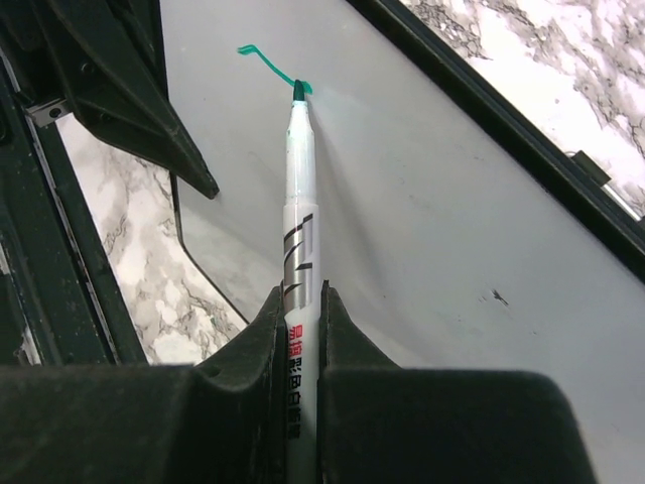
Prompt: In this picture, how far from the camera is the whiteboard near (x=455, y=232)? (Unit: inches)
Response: Around 4.3 inches

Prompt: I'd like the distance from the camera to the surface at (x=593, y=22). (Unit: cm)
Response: Around 37.2 centimetres

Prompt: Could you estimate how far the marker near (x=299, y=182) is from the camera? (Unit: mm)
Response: Around 106 millimetres

